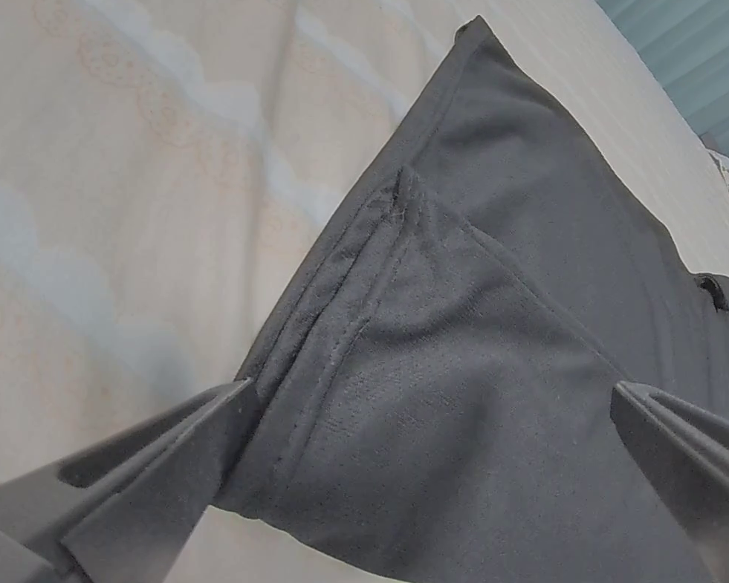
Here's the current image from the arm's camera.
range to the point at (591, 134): 30.8 centimetres
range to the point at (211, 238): 11.2 centimetres
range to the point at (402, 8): 19.9 centimetres
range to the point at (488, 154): 18.9 centimetres
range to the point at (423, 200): 15.1 centimetres
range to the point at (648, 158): 40.7 centimetres
